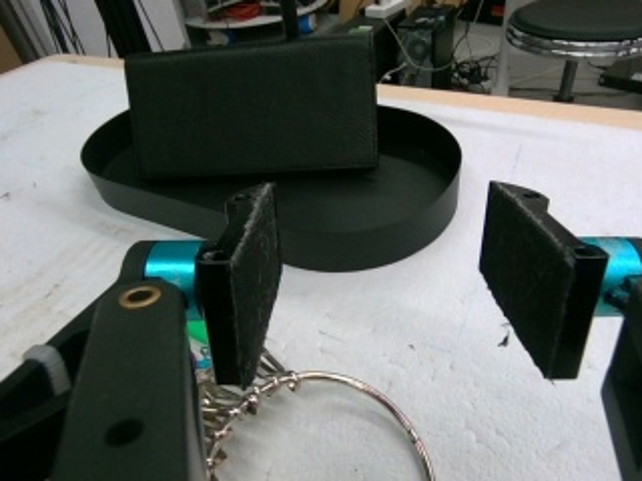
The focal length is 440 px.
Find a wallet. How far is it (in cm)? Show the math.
Location: (259, 107)
Edge pixels: (128, 94), (374, 82)
Span in pixels = √((374 - 128)² + (94 - 82)²) = 246 px
Real span ≈ 18.4 cm
Distance from the camera = focal length × real span / span in pixels = 440 × 18.4 / 246 = 32.9 cm
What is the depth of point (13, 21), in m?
1.67
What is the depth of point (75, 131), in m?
0.43
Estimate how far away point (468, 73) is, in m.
1.98
